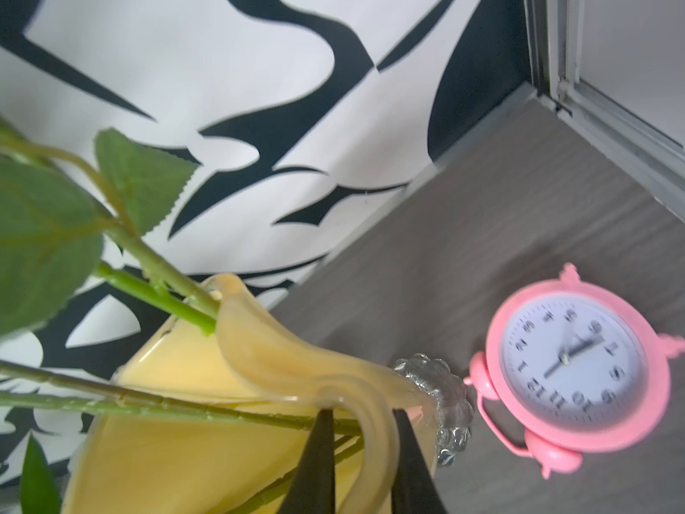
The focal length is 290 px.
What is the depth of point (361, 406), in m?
0.08
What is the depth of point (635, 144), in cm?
28.5
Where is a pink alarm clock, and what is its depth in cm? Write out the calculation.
Position in the image: (573, 365)
Opposite edges: (518, 455), (622, 299)
Size in the image = sqrt((622 - 518)**2 + (455 - 299)**2) = 187 px
True size ~ 13.3 cm
Depth = focal length * true size / size in the image = 290 * 13.3 / 187 = 20.6 cm
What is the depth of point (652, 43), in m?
0.23
